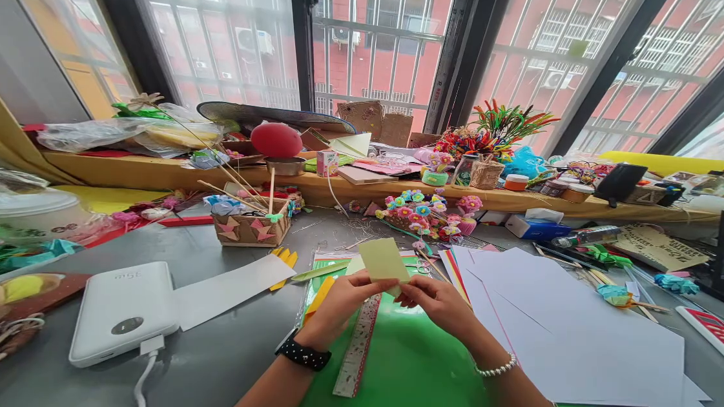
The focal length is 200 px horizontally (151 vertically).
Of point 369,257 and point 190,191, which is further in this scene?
point 190,191

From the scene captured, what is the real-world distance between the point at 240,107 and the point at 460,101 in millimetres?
930

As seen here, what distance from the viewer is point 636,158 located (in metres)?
0.87

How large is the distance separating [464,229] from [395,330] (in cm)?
35.9

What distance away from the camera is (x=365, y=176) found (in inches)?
22.06

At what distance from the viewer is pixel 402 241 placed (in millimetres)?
489

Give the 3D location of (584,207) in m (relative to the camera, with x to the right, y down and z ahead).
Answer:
(0.661, 0.017, 0.502)

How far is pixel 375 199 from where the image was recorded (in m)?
0.61

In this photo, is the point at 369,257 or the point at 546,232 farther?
the point at 546,232

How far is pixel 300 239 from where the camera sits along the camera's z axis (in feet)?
1.57

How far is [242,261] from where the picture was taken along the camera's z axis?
1.355 ft

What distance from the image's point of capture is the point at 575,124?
898 millimetres

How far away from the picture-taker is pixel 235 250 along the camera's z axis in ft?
1.43

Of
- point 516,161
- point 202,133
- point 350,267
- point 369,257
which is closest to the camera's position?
point 369,257

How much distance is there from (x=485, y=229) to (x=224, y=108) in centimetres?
107.6

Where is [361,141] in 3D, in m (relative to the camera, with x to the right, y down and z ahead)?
(0.002, -0.379, 0.956)

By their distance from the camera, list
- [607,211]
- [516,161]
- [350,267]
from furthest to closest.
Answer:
[516,161] → [607,211] → [350,267]

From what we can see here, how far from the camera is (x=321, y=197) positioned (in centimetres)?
68.2

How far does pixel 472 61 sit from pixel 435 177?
2.763 feet

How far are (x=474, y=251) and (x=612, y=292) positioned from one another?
0.842 feet

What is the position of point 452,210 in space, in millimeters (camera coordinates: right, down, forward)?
(286, 27, 603)

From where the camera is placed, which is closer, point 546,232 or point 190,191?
point 546,232

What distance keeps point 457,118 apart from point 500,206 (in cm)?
72.6
